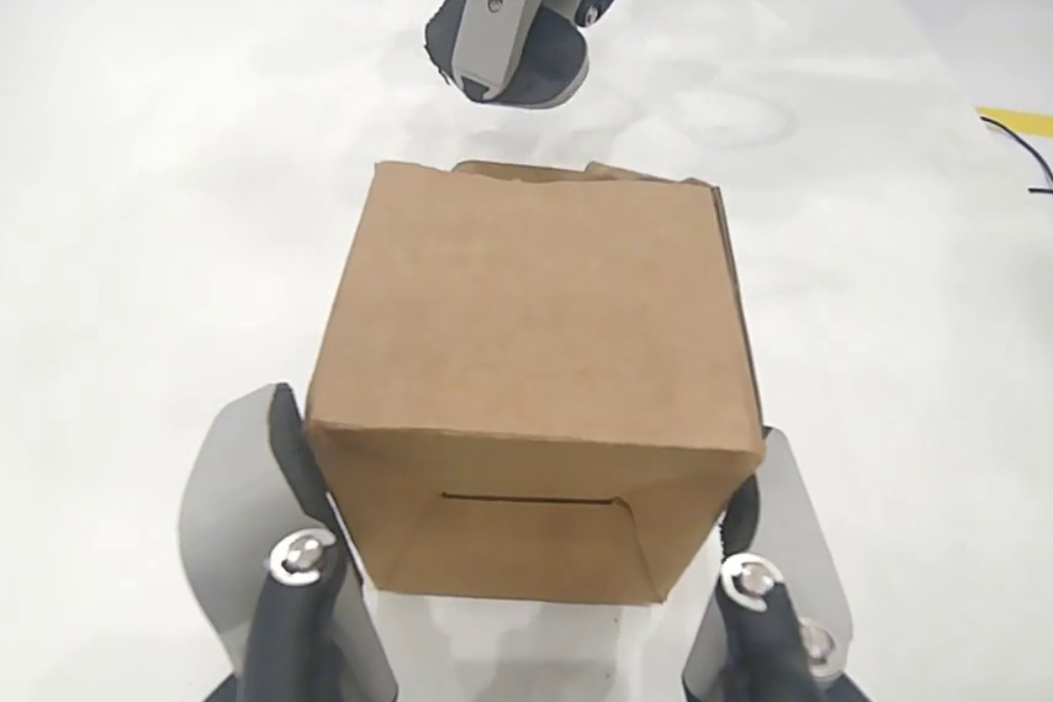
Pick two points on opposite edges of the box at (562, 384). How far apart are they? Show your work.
Actual size: about 7.7 cm
Endpoints: (312, 378), (758, 389)
Apparent size = sqrt((758 - 312)^2 + (389 - 378)^2) = 446 px
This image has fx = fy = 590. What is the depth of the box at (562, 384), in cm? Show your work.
Depth = focal length * actual size / apparent size = 590 * 7.7 / 446 = 10.2 cm
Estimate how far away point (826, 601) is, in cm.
8.8
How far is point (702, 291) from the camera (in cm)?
11.7
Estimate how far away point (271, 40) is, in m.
0.32
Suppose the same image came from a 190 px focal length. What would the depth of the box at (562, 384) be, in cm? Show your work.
Depth = focal length * actual size / apparent size = 190 * 7.7 / 446 = 3.3 cm
